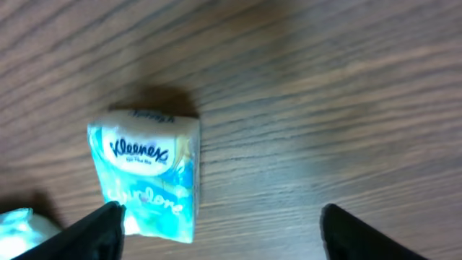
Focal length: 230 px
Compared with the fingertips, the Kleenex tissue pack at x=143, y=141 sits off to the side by 4.0cm left.
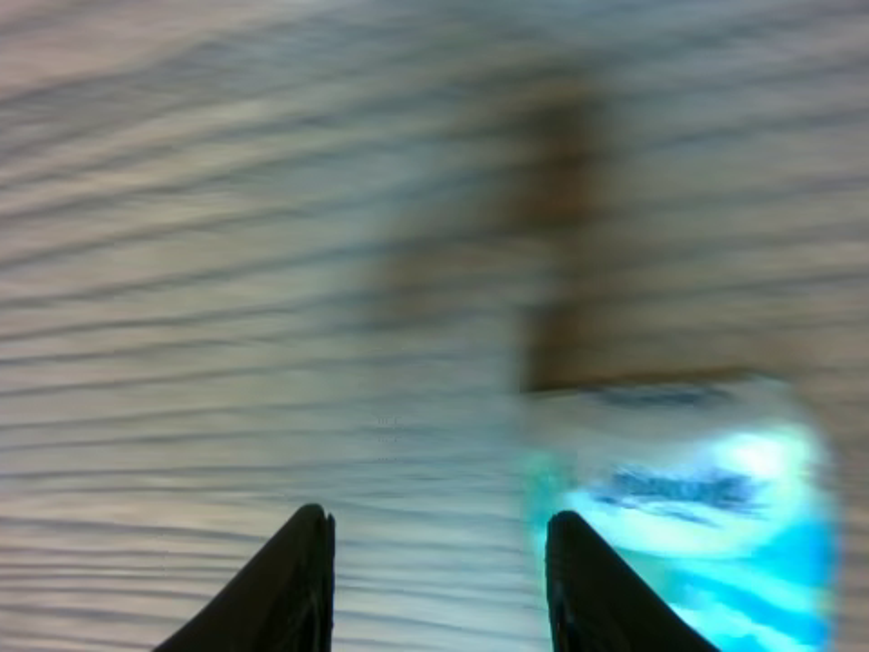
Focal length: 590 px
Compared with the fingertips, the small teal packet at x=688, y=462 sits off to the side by 5.1cm right.
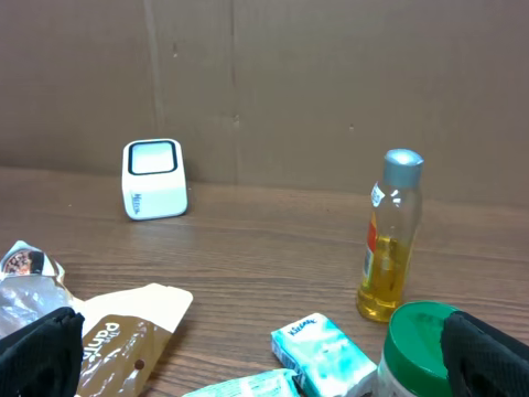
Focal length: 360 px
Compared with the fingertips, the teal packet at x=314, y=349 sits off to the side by 3.3cm right.
